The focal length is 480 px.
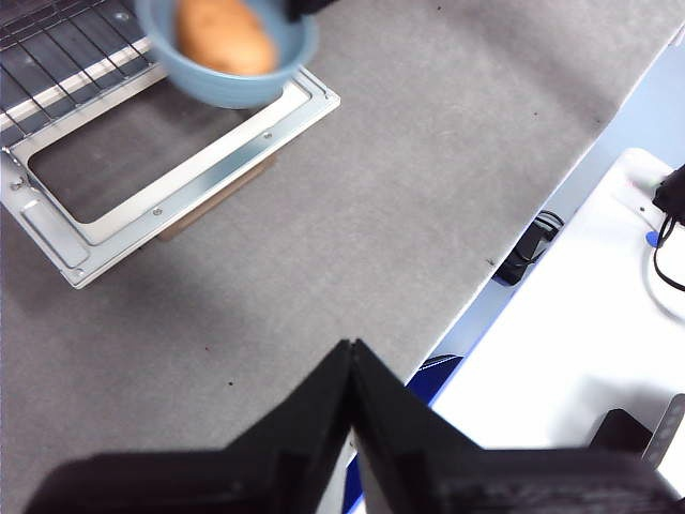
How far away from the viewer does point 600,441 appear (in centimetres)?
41.2

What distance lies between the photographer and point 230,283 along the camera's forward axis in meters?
0.442

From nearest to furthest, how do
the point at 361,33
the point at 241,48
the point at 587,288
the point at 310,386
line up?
1. the point at 310,386
2. the point at 241,48
3. the point at 587,288
4. the point at 361,33

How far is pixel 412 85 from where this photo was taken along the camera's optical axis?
1.852 feet

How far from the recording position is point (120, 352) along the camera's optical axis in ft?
1.328

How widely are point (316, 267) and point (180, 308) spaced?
0.126 meters

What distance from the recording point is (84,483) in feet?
0.176

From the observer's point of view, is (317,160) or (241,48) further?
(317,160)

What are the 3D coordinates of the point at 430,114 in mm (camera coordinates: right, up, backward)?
(91, 163, -552)

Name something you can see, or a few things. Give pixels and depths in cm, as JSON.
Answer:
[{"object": "potato", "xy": [225, 35], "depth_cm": 34.7}]

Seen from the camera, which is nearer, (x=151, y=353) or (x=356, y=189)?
(x=151, y=353)

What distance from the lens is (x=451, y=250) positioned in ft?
1.599

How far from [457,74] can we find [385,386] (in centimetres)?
55.2

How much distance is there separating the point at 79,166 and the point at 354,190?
0.871ft

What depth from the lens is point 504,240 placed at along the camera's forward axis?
0.500 metres

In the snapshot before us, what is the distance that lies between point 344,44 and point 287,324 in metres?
0.345

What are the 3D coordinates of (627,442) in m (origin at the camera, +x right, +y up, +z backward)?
(0.230, -0.153, -0.404)

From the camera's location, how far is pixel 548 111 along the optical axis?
0.579m
